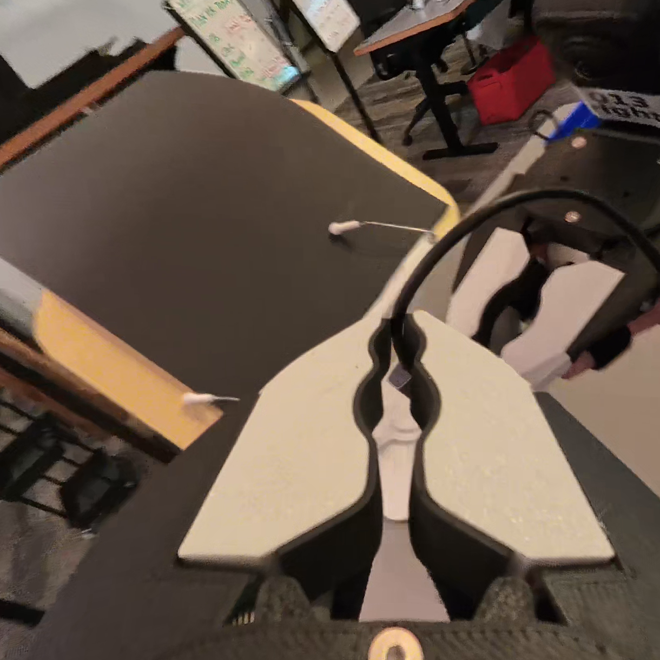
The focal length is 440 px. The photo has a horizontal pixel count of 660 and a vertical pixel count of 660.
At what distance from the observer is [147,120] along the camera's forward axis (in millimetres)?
518

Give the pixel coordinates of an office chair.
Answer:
(428,120)

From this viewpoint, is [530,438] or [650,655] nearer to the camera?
[650,655]

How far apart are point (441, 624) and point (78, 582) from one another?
0.050 m

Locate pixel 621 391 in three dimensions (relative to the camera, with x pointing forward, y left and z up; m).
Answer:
(0.371, -0.275, -0.059)

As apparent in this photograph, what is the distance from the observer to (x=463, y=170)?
8.090ft

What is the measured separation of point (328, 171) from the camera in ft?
1.459

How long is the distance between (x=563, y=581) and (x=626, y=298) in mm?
143

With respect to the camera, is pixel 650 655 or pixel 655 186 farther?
pixel 655 186

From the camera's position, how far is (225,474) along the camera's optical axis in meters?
0.078

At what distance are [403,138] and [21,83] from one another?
251.5 cm

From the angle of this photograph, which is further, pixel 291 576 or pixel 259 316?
pixel 259 316

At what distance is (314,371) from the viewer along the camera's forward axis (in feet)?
0.334

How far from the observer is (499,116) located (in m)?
2.594

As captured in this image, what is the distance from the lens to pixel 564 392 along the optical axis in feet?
1.334

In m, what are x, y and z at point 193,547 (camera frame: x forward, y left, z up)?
(0.066, 0.020, -0.032)

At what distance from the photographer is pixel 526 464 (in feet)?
0.233

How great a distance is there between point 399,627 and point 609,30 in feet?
0.545
